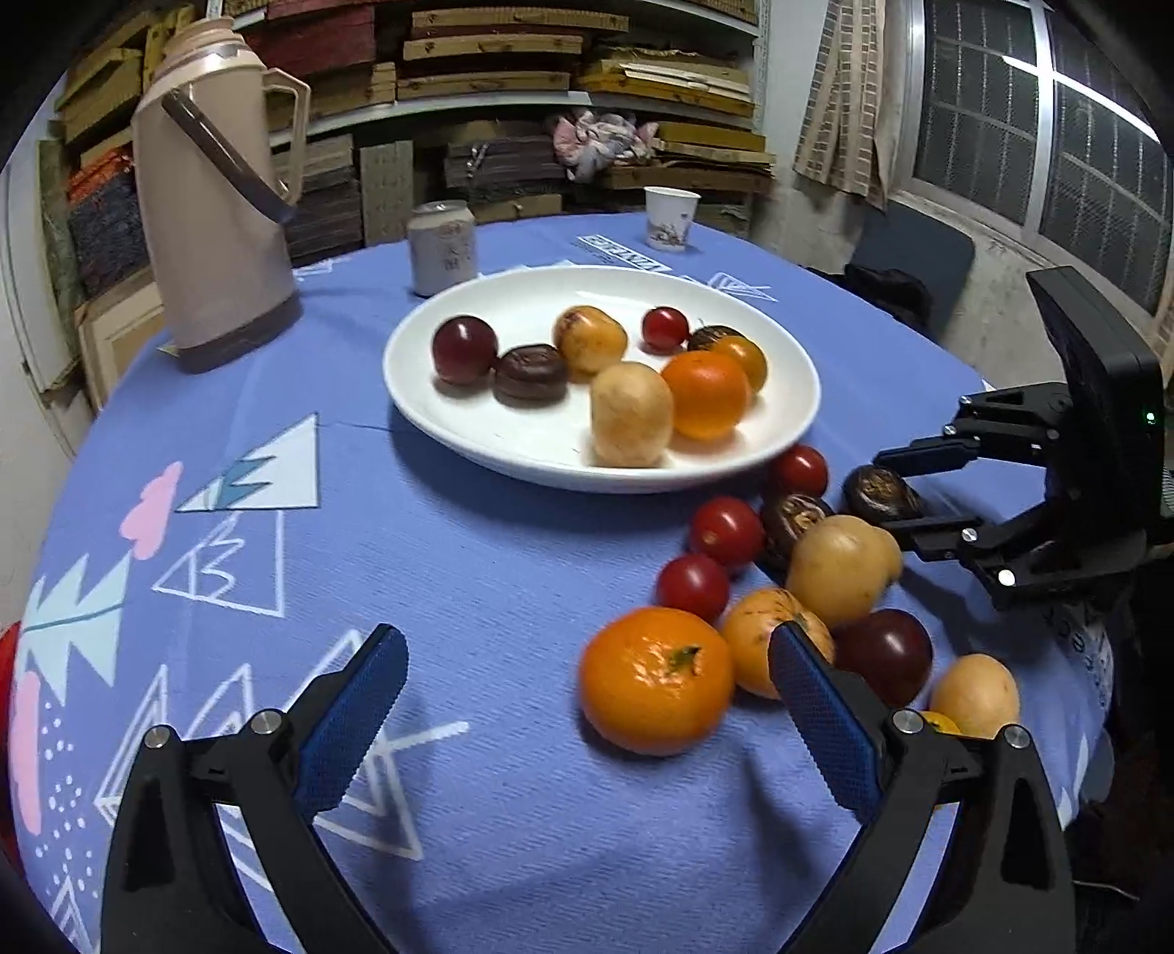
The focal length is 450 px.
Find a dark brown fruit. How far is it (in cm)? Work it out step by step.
Location: (532, 372)
Opposite edges: (495, 371), (568, 374)
Size in the image = sqrt((568 - 495)^2 + (374 - 371)^2) = 73 px
True size: about 3.9 cm
Depth = focal length * true size / size in the image = 450 * 3.9 / 73 = 24.0 cm
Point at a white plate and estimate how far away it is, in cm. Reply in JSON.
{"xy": [540, 445], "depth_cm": 21.7}
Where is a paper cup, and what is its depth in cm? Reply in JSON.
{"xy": [670, 210], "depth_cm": 48.2}
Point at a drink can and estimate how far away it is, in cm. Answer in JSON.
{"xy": [442, 230], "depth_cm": 33.4}
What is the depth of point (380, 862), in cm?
9.3
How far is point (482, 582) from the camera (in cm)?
17.2
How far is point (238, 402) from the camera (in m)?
0.262
